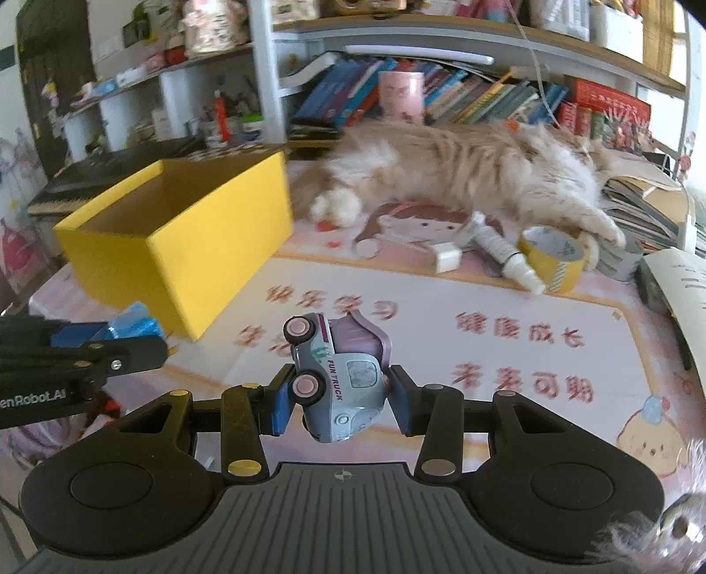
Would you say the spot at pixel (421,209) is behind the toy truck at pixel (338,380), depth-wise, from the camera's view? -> yep
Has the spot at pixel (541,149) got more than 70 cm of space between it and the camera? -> nope
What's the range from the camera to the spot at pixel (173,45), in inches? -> ~24.9 in
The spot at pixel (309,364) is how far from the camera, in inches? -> ~4.9 in
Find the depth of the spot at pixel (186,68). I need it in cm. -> ~77.7 cm
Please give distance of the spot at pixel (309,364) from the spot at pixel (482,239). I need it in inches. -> ~12.0 in
